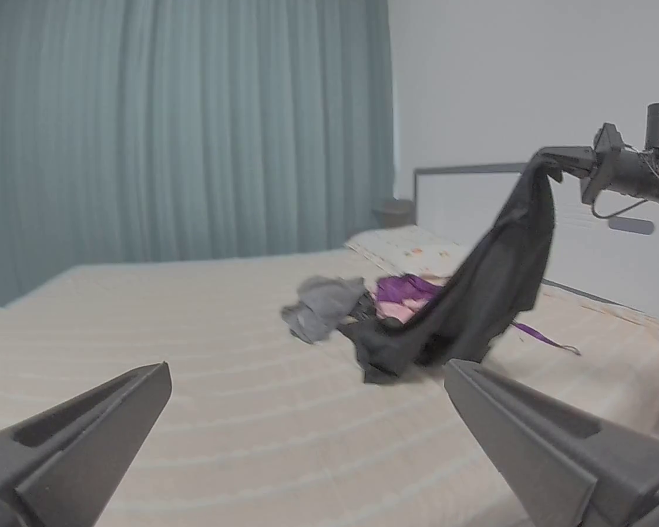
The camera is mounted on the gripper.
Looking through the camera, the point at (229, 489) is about 1.2ft away.
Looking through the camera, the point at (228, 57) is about 5.1ft away.
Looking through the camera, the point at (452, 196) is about 4.8ft away.
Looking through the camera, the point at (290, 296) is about 3.5ft away.
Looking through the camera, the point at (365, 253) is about 5.1ft away.
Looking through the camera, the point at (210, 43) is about 4.9ft away.
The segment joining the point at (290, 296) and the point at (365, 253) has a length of 2.0ft.
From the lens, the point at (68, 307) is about 2.8ft away.
